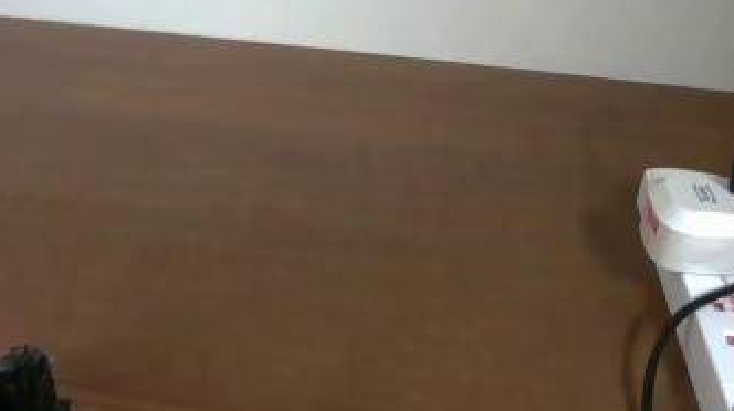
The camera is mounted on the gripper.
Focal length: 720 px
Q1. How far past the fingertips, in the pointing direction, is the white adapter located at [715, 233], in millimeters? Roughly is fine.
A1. 223mm ahead.

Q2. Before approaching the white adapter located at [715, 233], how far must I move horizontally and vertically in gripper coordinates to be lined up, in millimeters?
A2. It's 147mm to the right and 119mm down in the gripper's frame.

